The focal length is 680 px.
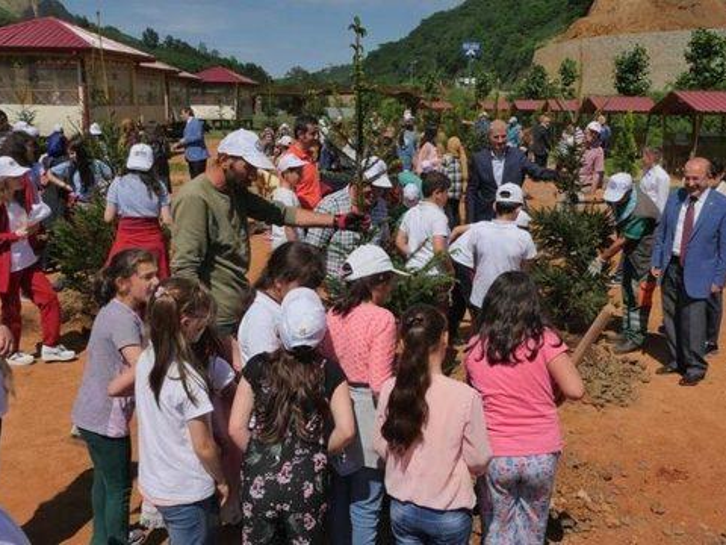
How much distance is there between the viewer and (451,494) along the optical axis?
2.71 metres

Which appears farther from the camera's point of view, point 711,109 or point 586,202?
point 711,109

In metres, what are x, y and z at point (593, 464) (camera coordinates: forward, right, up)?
(4.65, 1.61, -1.34)

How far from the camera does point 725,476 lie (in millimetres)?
4514

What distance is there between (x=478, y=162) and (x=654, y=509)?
380cm

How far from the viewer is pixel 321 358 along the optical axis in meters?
2.76

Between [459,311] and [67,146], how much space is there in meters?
6.30

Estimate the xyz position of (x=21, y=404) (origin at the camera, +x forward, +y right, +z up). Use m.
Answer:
(5.80, -2.84, -1.11)

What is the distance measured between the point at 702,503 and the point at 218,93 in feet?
181

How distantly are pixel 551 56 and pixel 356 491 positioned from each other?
73713 mm

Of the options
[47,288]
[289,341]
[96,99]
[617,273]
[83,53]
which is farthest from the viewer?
[83,53]

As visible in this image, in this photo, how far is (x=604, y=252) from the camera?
6.81m

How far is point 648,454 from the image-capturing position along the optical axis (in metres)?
4.80

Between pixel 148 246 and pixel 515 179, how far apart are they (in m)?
3.54

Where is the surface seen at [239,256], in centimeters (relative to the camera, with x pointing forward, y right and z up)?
(395, -71, 9)

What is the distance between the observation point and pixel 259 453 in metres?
2.71

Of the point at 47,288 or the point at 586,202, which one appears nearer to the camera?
the point at 47,288

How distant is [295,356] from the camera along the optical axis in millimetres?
2683

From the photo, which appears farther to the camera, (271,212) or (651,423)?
(651,423)

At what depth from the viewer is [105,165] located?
27.9 ft

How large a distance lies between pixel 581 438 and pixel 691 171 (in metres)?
2.43

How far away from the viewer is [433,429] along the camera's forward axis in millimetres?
2686

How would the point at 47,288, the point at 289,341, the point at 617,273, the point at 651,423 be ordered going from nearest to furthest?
the point at 289,341 → the point at 651,423 → the point at 47,288 → the point at 617,273
